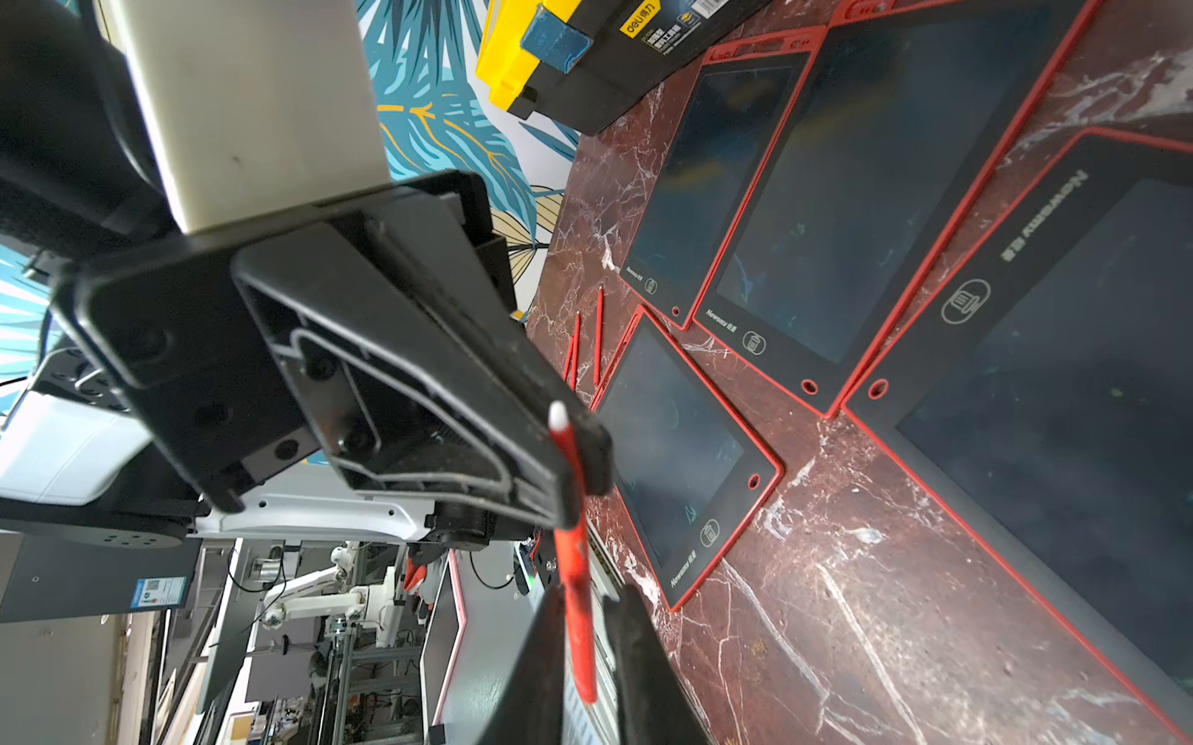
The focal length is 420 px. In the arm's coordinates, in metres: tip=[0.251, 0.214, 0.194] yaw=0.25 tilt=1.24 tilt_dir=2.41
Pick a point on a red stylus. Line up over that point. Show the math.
Red stylus: pixel (578, 580)
Going straight down, the gripper lands at: (949, 594)
Offset right in the picture ≈ 0.004 m
Offset up in the picture ≈ 0.005 m
Picture right, in the arm's axes = (cos(yaw), sin(yaw)) = (cos(0.25), sin(0.25)) = (0.969, 0.247)
Picture up, in the arm's axes = (-sin(yaw), cos(yaw)) = (-0.247, 0.969)
Move = offset right × picture right + offset up × picture up = 0.004 × (0.969, 0.247) + 0.005 × (-0.247, 0.969) = (0.003, 0.006) m
New position = tip + move = (0.251, 0.214) + (0.003, 0.006) = (0.254, 0.220) m
Length of the move = √(0.003² + 0.006²) = 0.007 m
Lined up already (within 0.02 m)? 0.007 < 0.02, so yes
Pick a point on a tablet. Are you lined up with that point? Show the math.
Tablet: pixel (1025, 397)
Going straight down, the gripper lands at: (949, 594)
Offset right in the picture ≈ 0.050 m
Offset up in the picture ≈ 0.069 m
Picture right, in the arm's axes = (cos(yaw), sin(yaw)) = (cos(0.25), sin(0.25)) = (0.969, 0.247)
Picture up, in the arm's axes = (-sin(yaw), cos(yaw)) = (-0.247, 0.969)
Move = offset right × picture right + offset up × picture up = 0.050 × (0.969, 0.247) + 0.069 × (-0.247, 0.969) = (0.031, 0.079) m
New position = tip + move = (0.251, 0.214) + (0.031, 0.079) = (0.282, 0.293) m
Length of the move = √(0.031² + 0.079²) = 0.085 m
Lined up (within 0.02 m)? 0.085 ≥ 0.02, so no
